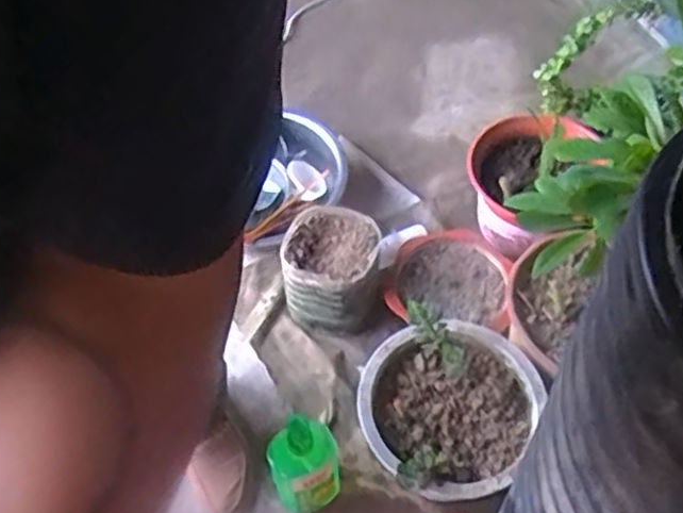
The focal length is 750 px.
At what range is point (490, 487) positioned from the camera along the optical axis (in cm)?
100.2

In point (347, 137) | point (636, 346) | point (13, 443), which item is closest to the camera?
point (13, 443)

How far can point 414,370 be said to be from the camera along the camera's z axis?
1.12m

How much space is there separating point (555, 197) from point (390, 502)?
1.698 feet

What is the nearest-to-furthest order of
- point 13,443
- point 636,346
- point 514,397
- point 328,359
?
point 13,443, point 636,346, point 514,397, point 328,359

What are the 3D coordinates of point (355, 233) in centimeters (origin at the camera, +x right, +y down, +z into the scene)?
(2.4, -3.8, 124.4)

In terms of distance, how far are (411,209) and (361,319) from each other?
25.5 centimetres

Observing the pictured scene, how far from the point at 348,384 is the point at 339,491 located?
6.90 inches

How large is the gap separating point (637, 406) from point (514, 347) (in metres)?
0.67

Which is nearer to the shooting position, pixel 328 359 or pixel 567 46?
pixel 567 46

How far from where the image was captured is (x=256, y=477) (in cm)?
116.5

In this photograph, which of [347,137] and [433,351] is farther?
[347,137]

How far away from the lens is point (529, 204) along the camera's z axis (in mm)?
1009

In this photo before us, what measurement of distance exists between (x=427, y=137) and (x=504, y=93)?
0.22 meters

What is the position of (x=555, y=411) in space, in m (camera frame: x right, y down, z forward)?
(0.174, 0.126, 0.607)

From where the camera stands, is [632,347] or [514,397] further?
[514,397]

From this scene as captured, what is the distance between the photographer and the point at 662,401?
43.2cm

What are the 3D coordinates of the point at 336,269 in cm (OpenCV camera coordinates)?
(-0.8, 2.1, 119.6)

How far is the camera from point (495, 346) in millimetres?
1132

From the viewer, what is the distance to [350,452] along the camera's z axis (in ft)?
3.87

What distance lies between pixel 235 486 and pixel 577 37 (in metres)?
0.86

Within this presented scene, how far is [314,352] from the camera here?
1.26 metres

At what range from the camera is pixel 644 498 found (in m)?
0.48
